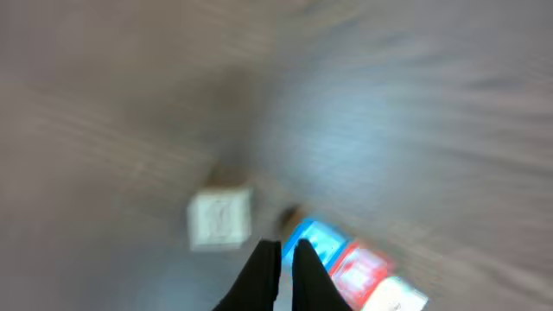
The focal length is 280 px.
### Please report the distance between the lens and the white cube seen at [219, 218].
18.8 centimetres

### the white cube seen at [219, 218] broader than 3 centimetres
yes

